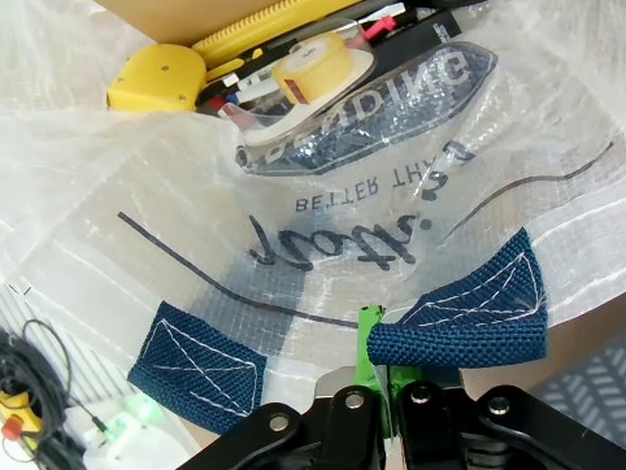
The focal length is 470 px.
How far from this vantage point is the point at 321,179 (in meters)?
0.214

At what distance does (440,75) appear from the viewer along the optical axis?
19.8cm

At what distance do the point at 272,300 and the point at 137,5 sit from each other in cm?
19.9

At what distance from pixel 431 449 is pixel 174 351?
3.98 inches

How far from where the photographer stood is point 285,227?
206mm

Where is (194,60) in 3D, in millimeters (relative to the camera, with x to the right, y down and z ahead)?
(-82, -118, 298)

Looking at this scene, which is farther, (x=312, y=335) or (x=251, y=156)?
(x=251, y=156)

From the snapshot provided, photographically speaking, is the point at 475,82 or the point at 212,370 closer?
the point at 212,370

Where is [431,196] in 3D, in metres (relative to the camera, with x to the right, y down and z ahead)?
(0.047, -0.015, 0.181)

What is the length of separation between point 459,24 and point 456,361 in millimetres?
263

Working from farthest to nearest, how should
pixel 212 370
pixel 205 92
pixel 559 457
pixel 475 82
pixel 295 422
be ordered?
pixel 205 92 → pixel 475 82 → pixel 212 370 → pixel 295 422 → pixel 559 457

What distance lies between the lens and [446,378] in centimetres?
11.1

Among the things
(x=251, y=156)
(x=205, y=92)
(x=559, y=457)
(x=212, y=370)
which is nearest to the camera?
(x=559, y=457)

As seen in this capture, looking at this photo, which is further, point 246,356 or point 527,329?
point 246,356

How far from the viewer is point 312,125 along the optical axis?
8.58 inches

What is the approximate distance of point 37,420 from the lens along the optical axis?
73.1 centimetres

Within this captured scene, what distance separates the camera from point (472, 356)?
11.2cm

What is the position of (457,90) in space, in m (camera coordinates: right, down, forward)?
(0.063, -0.063, 0.192)

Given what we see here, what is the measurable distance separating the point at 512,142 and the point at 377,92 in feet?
0.221

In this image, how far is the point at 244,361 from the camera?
0.157 meters

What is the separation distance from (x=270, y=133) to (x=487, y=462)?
0.623 ft

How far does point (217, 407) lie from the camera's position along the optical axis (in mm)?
147

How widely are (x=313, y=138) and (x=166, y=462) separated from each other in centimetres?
66.4
